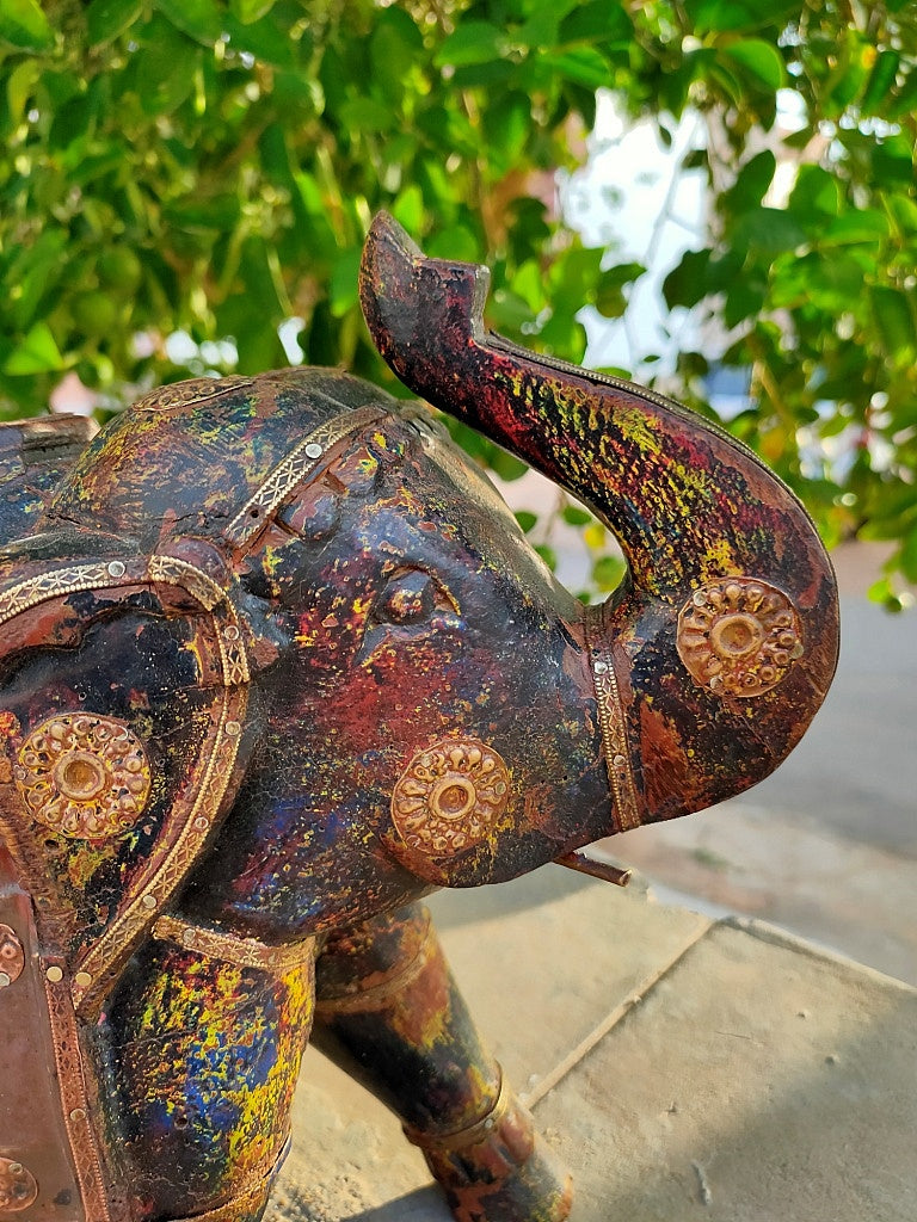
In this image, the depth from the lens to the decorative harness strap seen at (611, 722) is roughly 0.487 m.
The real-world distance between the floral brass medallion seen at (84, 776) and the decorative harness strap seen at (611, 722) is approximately 0.134 m.
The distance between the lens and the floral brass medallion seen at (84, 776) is 0.462 m.
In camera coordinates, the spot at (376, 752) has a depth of 0.482 m.
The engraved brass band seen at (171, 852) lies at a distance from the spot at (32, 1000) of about 0.053 m.
